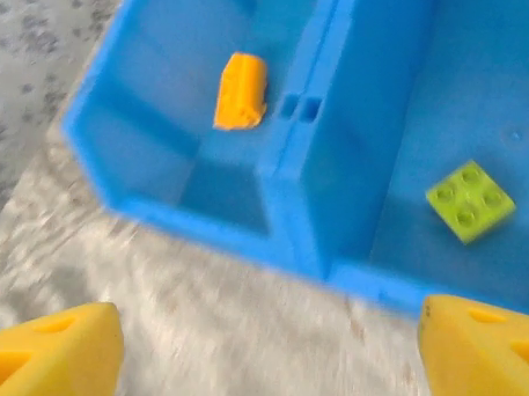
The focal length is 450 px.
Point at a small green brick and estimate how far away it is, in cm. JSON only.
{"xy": [467, 199], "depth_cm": 23.5}
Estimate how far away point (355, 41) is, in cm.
21.3
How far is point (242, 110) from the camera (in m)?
0.323
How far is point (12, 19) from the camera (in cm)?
47.6
